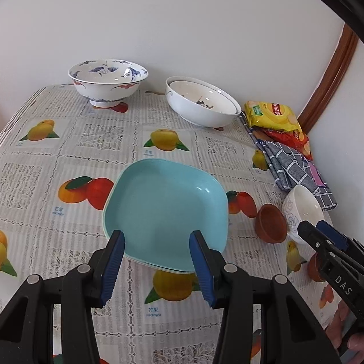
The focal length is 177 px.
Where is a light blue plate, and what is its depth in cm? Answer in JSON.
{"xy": [168, 203], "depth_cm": 24.1}
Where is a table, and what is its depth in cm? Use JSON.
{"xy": [25, 174], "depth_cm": 22.1}
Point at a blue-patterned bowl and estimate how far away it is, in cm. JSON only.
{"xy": [108, 79], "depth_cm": 38.3}
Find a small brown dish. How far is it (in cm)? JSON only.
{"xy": [270, 223], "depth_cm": 25.5}
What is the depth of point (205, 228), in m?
0.225
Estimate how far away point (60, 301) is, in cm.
6.3
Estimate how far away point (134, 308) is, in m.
0.164
